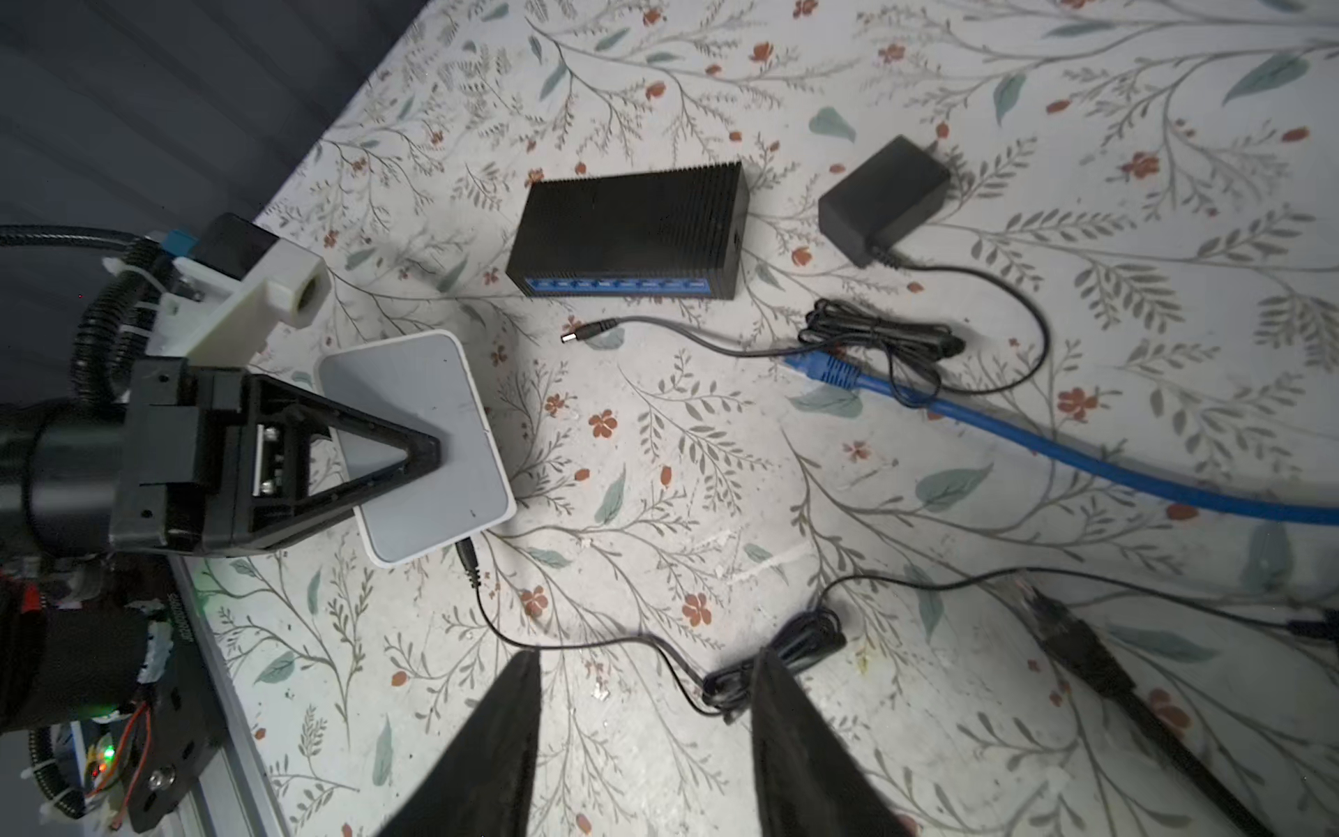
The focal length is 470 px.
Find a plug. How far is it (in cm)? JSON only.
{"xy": [886, 199], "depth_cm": 22.5}
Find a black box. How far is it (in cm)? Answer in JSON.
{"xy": [630, 234], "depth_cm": 27.0}
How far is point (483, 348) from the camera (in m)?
0.317
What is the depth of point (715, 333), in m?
0.263
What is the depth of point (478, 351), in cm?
31.8
